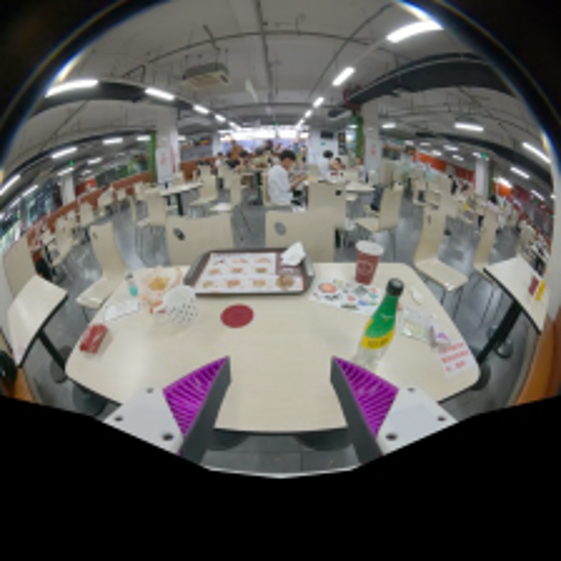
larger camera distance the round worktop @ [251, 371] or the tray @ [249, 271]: the tray
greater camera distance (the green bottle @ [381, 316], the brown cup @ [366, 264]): the brown cup
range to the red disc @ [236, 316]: 58 cm
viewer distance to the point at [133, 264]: 243 cm
